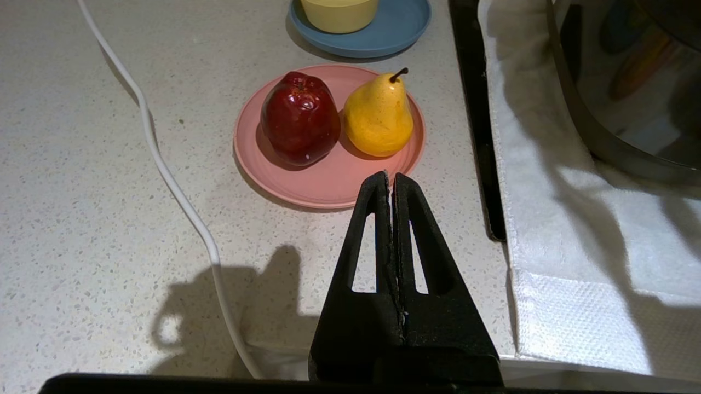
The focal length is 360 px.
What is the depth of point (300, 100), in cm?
31.4
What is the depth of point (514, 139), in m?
0.387
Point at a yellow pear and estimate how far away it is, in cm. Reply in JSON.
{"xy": [378, 119], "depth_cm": 33.5}
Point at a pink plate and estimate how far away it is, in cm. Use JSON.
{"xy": [320, 186], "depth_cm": 35.8}
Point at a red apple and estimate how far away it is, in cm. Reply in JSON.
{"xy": [300, 121], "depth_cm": 31.7}
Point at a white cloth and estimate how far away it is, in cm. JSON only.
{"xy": [604, 229], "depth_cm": 33.2}
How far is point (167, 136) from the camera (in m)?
0.397
